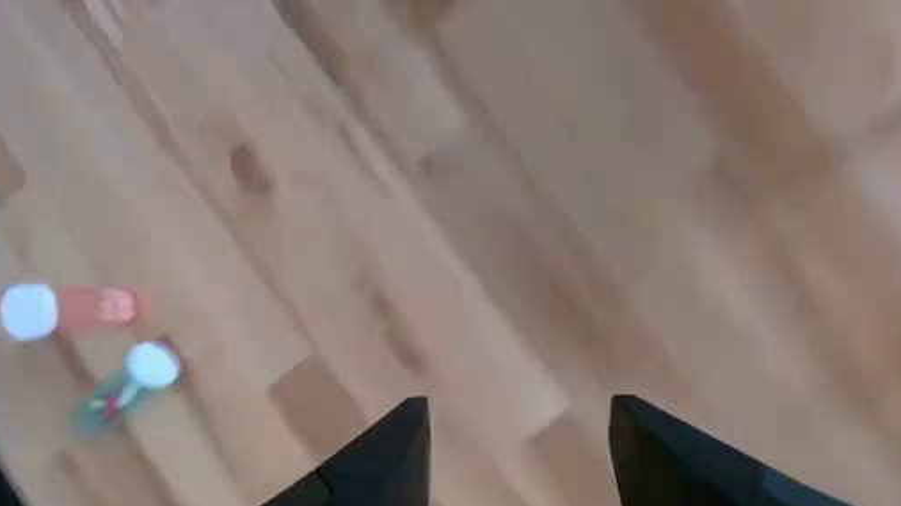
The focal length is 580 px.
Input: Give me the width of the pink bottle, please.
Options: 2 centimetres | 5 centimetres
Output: 2 centimetres
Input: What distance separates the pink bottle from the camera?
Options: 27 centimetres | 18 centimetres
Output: 27 centimetres
